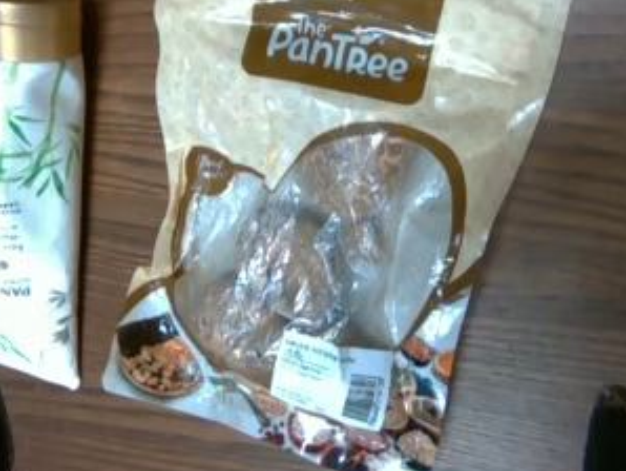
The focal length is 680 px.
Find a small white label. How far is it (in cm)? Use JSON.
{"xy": [330, 381], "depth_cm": 28.4}
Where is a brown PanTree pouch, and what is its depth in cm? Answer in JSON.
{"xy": [364, 34], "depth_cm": 25.5}
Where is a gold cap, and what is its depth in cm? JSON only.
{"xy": [28, 13], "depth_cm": 28.8}
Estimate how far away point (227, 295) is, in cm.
29.9
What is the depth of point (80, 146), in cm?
32.9
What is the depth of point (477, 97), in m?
0.252
